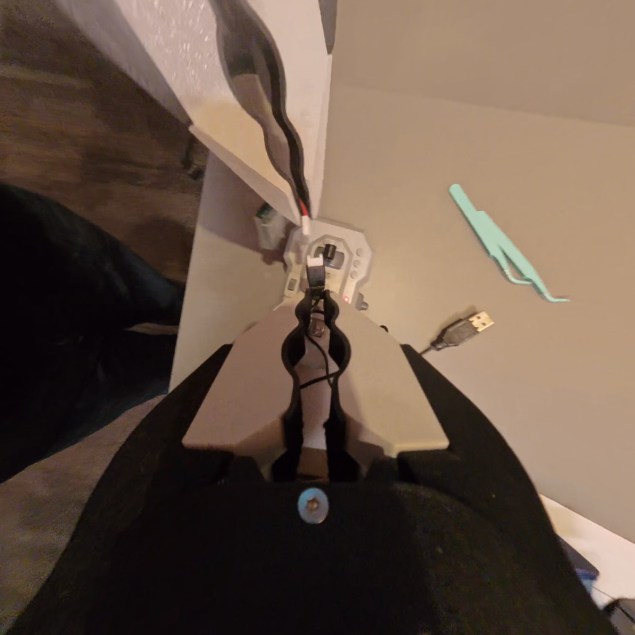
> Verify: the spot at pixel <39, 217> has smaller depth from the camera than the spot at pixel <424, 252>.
No
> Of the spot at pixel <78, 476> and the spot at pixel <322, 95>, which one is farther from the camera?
spot at pixel <78, 476>
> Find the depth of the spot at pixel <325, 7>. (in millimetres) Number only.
94
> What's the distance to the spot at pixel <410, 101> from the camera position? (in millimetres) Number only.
225
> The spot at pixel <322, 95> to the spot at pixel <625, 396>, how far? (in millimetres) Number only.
306
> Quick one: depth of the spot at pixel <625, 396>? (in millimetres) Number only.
217
